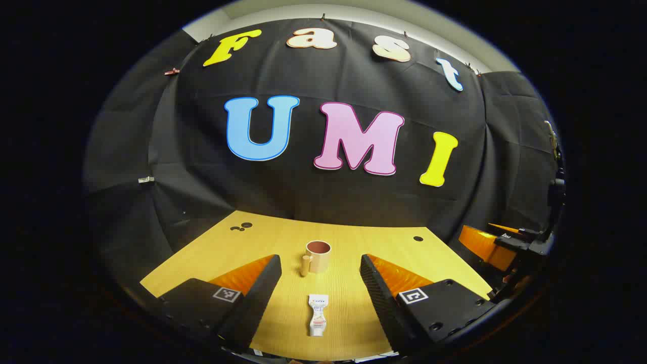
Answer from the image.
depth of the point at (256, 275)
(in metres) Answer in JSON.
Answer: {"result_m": 0.103}
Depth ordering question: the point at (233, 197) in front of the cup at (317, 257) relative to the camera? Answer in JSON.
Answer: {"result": false}
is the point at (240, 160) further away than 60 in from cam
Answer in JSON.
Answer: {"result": false}
